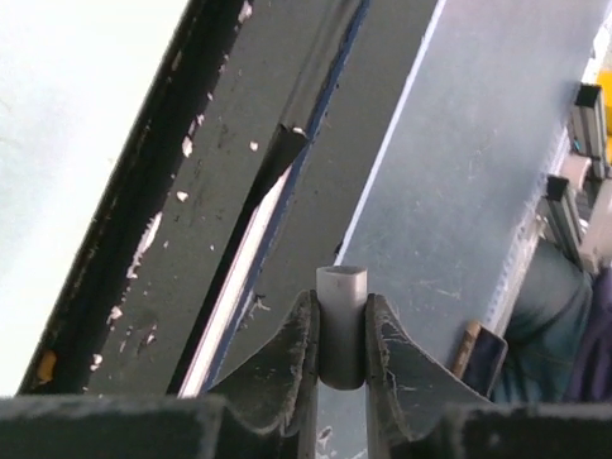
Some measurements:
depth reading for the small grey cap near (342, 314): 12.8cm
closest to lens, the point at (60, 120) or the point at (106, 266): The point at (60, 120)
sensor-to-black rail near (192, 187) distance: 20.6cm
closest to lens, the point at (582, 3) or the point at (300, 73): The point at (300, 73)
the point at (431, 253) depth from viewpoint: 40.1cm
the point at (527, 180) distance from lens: 56.1cm
